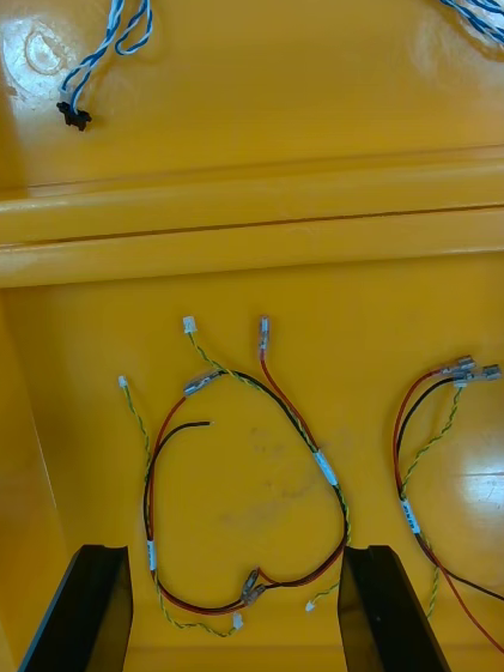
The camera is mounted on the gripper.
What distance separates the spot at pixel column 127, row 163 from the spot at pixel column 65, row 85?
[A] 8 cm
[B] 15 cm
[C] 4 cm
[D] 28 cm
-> C
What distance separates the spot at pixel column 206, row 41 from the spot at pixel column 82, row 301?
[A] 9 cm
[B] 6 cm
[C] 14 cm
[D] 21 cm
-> C
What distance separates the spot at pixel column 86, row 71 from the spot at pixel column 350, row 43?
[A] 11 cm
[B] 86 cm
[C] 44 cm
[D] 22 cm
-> A
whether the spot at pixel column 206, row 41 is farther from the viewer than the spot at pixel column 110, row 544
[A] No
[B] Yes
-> A
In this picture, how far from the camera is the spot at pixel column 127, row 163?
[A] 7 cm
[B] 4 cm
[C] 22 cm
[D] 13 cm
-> C
